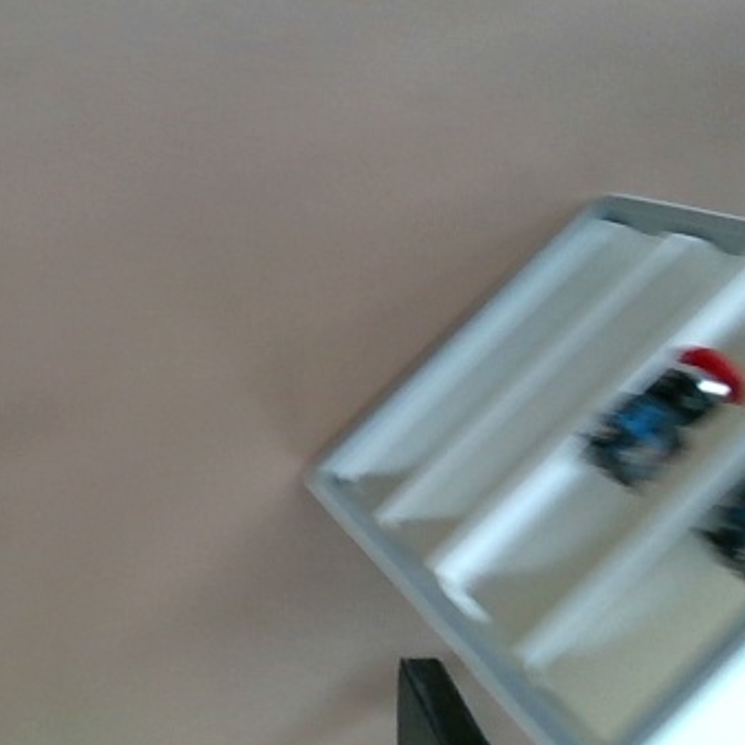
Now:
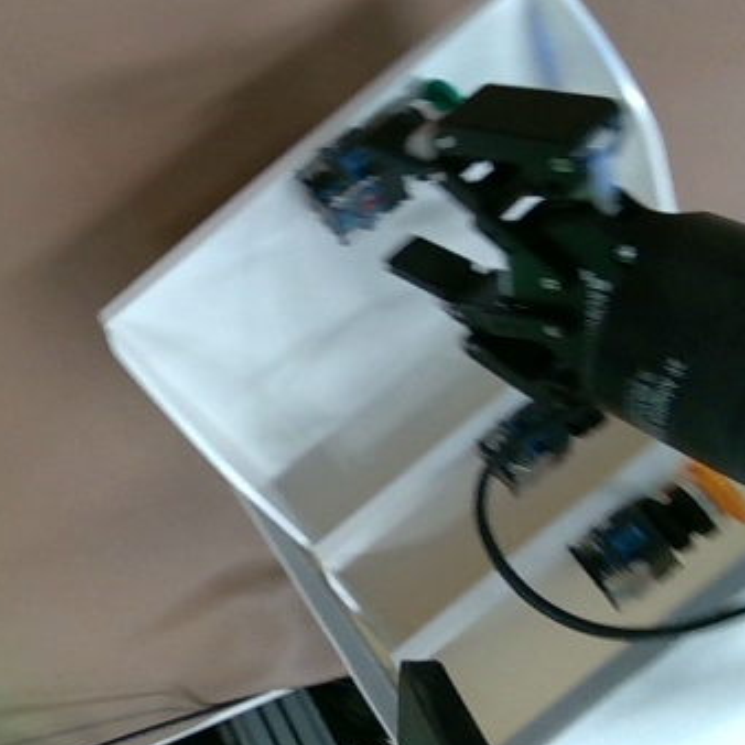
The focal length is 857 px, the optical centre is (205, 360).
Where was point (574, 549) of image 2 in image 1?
[703, 531]
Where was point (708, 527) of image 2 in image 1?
out of view
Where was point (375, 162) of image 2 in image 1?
moved
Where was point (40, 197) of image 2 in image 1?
[158, 252]
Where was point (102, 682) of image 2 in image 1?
out of view
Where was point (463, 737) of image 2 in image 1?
on the gripper
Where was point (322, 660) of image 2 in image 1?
out of view
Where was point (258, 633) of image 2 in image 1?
out of view
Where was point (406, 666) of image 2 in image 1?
on the gripper
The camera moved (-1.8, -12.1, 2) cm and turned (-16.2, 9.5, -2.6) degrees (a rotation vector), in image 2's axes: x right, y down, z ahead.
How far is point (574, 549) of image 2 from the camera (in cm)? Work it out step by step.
Same point in image 1: (703, 531)
Lens distortion: small
Without the rotation = (703, 531) rotated by (16.2, -9.5, 2.6) degrees = (519, 300)
Shift in y = 300 - 549 = -249 px
Pixels from centre = 300 - 360 = -60 px
Depth = (focal length × move down - pixels from centre × move ahead) / shift = (857 × (-12.1) - (-60) × 2) / (-249) = (-10369.7 - (-120)) / (-249) = -10249.7 / (-249) = 41.2 cm
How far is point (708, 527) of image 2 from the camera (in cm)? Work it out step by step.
Same point in image 1: out of view, so can't triangulate
Depth by eye ≈ 39.5 cm
